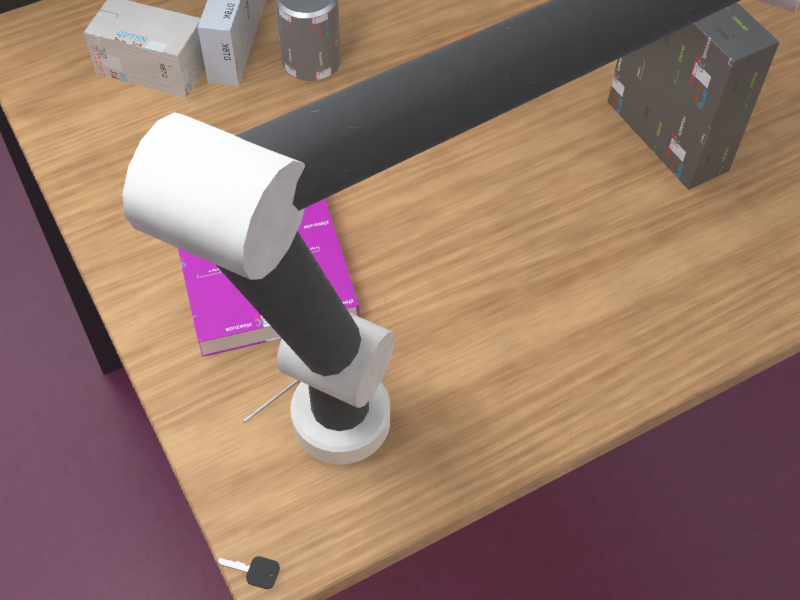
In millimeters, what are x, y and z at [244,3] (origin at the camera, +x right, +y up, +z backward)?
(-190, 361, -1341)

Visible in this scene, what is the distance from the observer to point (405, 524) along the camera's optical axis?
3.425ft

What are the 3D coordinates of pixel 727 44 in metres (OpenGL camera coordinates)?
(0.335, 0.261, -1.124)

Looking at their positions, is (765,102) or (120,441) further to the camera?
(120,441)

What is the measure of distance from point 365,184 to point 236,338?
0.258m

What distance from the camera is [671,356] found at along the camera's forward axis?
1.151 meters

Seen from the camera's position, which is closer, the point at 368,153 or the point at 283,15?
the point at 368,153

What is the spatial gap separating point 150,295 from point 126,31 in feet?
1.136

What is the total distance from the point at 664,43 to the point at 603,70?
0.619 feet

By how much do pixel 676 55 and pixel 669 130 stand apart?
0.100 metres

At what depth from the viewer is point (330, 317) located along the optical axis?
0.842 m

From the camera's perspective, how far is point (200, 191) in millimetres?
611

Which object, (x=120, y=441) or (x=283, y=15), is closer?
(x=283, y=15)

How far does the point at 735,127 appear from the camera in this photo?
1219mm

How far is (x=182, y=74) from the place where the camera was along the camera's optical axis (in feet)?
4.335

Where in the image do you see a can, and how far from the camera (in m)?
[309,38], 1.307 m

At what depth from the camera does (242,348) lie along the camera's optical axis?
3.779 ft

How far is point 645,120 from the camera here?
1.297 metres

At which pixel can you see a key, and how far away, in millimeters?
[257, 571], 1013 millimeters
